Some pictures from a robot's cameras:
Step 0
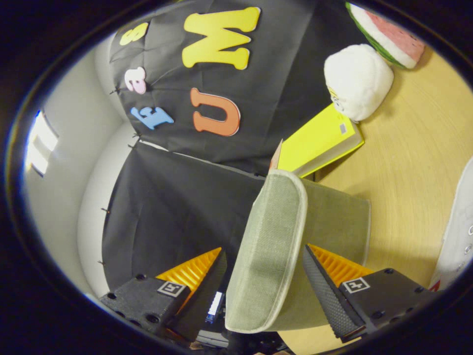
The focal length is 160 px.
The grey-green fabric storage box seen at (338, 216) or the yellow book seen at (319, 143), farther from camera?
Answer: yellow book
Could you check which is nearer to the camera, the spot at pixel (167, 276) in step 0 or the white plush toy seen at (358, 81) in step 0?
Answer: spot at pixel (167, 276) in step 0
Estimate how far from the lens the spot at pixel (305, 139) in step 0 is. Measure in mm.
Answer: 404
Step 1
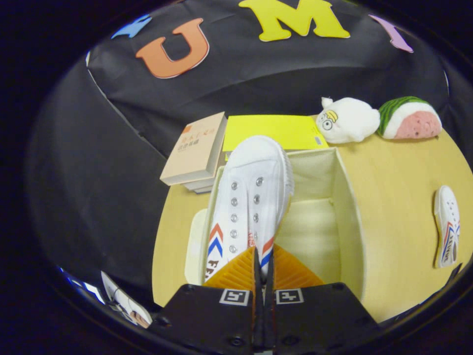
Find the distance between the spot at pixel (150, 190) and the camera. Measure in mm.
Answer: 747
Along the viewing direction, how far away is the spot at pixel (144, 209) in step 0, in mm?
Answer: 1091
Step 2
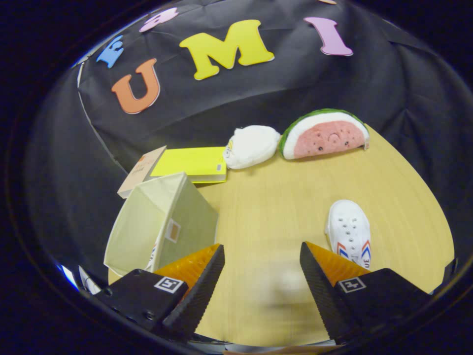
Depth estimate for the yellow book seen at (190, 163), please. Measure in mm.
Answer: 537
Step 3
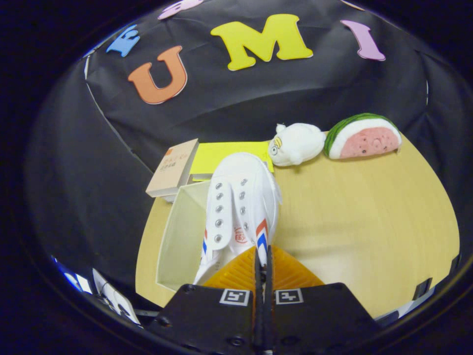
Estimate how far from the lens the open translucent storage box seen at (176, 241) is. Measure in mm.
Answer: 307
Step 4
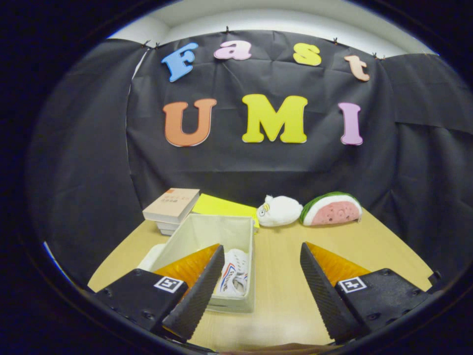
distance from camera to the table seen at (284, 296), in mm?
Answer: 263
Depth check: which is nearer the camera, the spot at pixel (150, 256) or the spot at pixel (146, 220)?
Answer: spot at pixel (150, 256)
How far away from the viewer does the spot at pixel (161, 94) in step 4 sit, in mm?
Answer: 736
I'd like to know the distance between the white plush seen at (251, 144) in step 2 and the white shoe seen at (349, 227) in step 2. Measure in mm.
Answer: 362
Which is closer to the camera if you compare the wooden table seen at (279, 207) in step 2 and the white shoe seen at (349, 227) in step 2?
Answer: white shoe
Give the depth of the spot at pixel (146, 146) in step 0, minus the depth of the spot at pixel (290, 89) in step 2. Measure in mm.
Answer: 638
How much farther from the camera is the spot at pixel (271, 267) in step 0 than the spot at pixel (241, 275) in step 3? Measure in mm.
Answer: 35
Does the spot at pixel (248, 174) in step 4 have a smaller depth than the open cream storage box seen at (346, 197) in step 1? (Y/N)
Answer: N
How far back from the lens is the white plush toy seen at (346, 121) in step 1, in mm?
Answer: 305
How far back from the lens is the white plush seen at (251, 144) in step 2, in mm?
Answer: 463
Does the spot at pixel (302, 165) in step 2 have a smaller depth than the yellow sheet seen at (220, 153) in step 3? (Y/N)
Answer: Y
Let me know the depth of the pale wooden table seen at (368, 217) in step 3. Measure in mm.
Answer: 283
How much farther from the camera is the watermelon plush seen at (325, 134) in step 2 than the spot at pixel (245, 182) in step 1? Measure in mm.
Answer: 221
